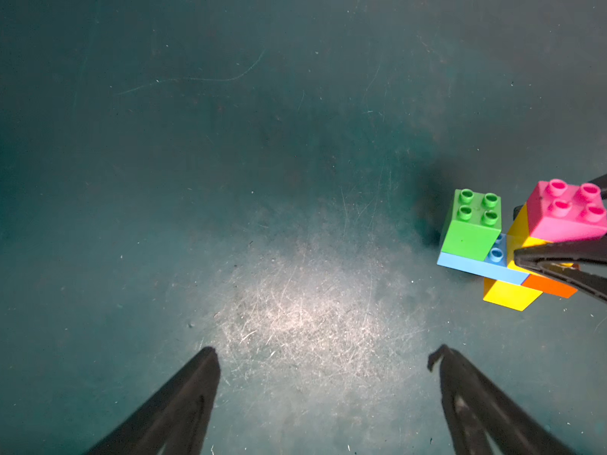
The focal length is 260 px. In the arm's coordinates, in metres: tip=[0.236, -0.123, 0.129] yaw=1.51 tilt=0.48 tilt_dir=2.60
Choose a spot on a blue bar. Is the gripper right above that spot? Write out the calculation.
Blue bar: pixel (476, 268)
Going straight down, the gripper lands at: (294, 280)
Gap right in the image ~ 0.140 m
Gap up in the image ~ 0.012 m
Image right, in the arm's axes = (cos(yaw), sin(yaw)) = (cos(1.51), sin(1.51)) = (0.061, 0.998)
Image up, in the arm's axes = (-sin(yaw), cos(yaw)) = (-0.998, 0.061)
Move = gap right * image right + gap up * image up = 0.140 * (0.061, 0.998) + 0.012 * (-0.998, 0.061) = (-0.003, 0.140) m
New position = tip + move = (0.236, -0.123) + (-0.003, 0.140) = (0.233, 0.017) m
Distance to move = sqrt((-0.003)**2 + 0.140**2) = 0.140 m
Lined up (within 0.02 m)? 0.140 >= 0.02, so no
